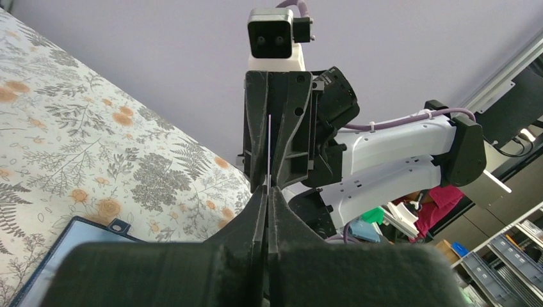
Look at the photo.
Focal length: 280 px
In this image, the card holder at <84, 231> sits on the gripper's left.
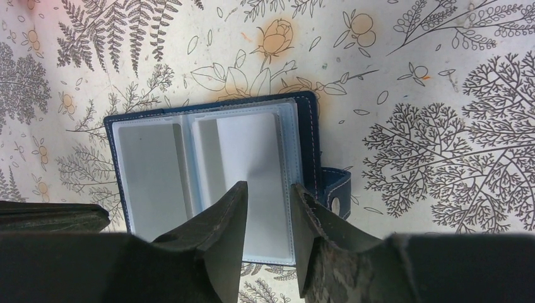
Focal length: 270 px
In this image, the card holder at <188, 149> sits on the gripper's left.
